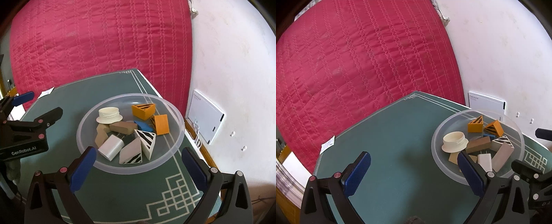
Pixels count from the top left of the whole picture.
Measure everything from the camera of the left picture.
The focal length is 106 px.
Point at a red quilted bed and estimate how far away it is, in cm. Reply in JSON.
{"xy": [95, 43], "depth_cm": 55.0}
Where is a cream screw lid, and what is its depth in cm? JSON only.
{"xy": [109, 115], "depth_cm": 22.5}
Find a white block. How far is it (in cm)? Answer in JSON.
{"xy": [112, 146], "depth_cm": 18.0}
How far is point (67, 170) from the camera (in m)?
0.060
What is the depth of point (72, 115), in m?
0.306
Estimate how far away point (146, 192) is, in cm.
13.3
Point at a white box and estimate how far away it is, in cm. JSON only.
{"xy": [205, 117], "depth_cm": 76.8}
